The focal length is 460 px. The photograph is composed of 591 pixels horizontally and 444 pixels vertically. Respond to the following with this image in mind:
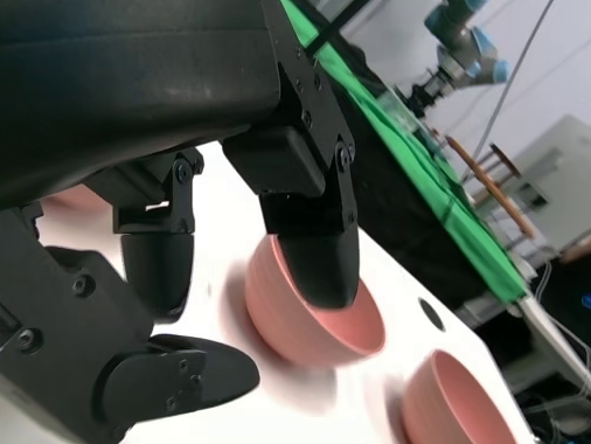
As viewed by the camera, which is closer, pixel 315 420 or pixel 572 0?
pixel 315 420

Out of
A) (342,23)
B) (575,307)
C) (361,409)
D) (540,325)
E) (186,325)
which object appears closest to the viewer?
(186,325)

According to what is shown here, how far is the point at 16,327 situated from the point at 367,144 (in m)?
0.989

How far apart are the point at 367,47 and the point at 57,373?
7.168 ft

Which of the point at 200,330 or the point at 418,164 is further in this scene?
the point at 418,164

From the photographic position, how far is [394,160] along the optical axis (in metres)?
1.018

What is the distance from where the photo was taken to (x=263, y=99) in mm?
92

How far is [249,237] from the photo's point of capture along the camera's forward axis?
0.422m

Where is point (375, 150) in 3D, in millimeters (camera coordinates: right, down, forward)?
(175, -157, 1022)

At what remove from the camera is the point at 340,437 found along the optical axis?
0.318 meters

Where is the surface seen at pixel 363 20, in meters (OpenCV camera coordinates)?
(0.298, -0.881, 2.036)

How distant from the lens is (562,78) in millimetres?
2226

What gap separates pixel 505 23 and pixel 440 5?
960 mm

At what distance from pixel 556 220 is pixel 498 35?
1014 millimetres

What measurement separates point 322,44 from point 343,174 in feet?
3.045

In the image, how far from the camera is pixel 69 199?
0.272 meters

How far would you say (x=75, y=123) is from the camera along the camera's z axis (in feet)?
0.205

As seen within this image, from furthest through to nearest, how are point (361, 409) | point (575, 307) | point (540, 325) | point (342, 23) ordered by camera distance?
point (575, 307)
point (540, 325)
point (342, 23)
point (361, 409)

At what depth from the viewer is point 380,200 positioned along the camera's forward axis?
3.447 ft

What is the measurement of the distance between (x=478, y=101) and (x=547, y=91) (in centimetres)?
36.0

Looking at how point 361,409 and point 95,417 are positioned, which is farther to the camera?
point 361,409

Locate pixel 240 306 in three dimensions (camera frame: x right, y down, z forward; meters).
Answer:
(-0.040, 0.062, 0.335)

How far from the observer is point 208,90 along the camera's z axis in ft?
0.259
